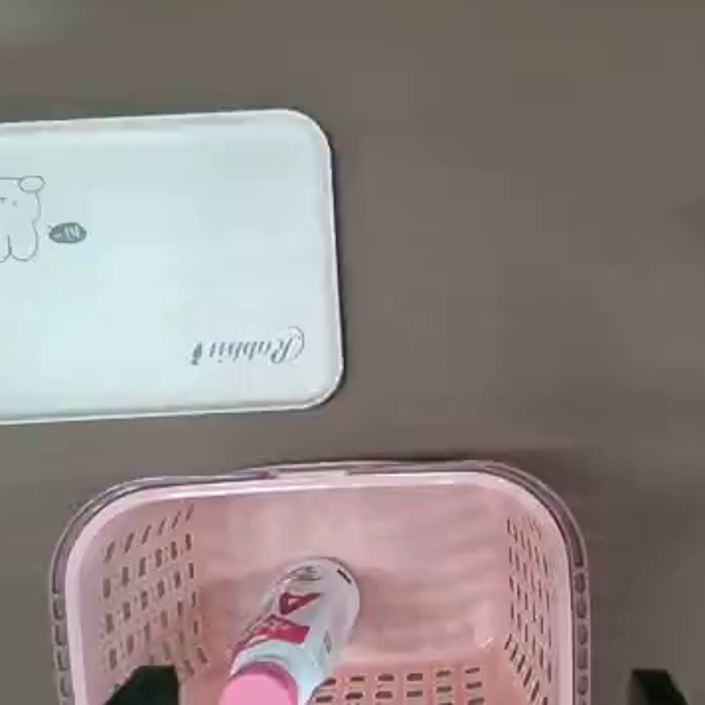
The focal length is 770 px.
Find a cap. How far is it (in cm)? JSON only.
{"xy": [259, 696], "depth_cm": 39.7}
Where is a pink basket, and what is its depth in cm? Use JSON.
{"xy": [457, 696], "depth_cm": 54.8}
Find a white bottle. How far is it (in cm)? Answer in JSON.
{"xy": [295, 638], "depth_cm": 44.1}
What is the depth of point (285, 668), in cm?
41.2
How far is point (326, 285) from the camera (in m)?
0.578
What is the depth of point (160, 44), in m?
0.565
